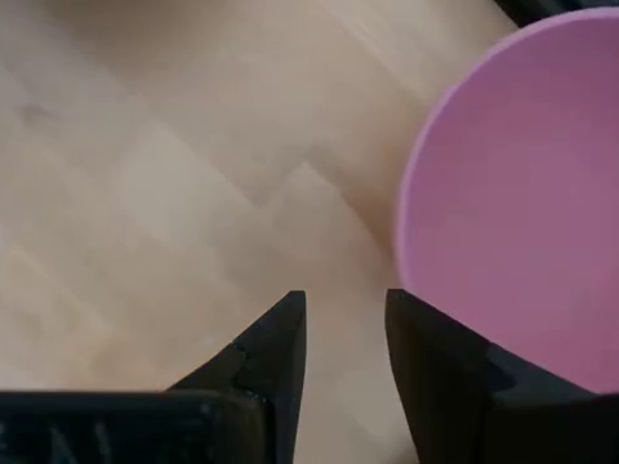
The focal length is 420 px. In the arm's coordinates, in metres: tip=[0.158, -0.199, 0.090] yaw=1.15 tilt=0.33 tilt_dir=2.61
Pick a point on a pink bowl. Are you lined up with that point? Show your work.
Pink bowl: at (555, 227)
Going straight down, the gripper lands at: (317, 266)
Gap right in the image ~ 0.120 m
Gap up in the image ~ 0.020 m
Image right, in the arm's axes = (cos(yaw), sin(yaw)) = (cos(1.15), sin(1.15)) = (0.408, 0.913)
Image up, in the arm's axes = (-sin(yaw), cos(yaw)) = (-0.913, 0.408)
Move = gap right * image right + gap up * image up = 0.120 * (0.408, 0.913) + 0.020 * (-0.913, 0.408) = (0.031, 0.118) m
Target = tip + move = (0.158, -0.199) + (0.031, 0.118) = (0.189, -0.081) m
Length of the move = sqrt(0.031**2 + 0.118**2) = 0.122 m
Lined up (within 0.02 m)? 0.122 >= 0.02, so no
